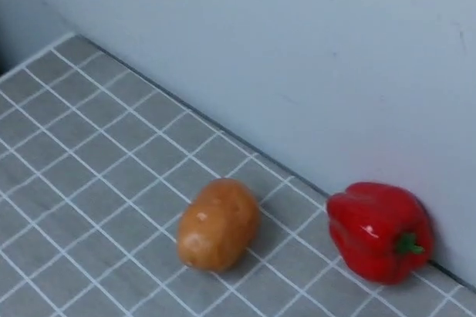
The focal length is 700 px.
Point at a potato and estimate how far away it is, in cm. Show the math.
Pixel: (219, 220)
Endpoints: (188, 265), (247, 188)
Span in the image = √((247 − 188)² + (265 − 188)²) = 97 px
True span ≈ 8.5 cm
Distance = focal length × true span ÷ span in the image = 700 × 8.5 ÷ 97 = 61.3 cm
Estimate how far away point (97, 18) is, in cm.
76.8
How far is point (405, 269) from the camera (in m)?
0.583
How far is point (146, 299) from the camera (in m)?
0.618
